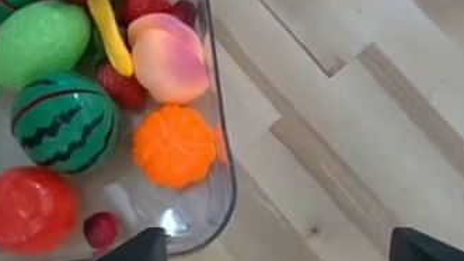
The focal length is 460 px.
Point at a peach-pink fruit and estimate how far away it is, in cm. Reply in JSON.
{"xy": [170, 68], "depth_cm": 28.0}
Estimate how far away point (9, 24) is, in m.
0.28
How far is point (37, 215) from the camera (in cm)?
26.4
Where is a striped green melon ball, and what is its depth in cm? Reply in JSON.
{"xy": [67, 119], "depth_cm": 25.3}
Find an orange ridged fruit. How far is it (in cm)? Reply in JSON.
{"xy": [173, 135], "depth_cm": 27.8}
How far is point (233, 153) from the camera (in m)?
0.32
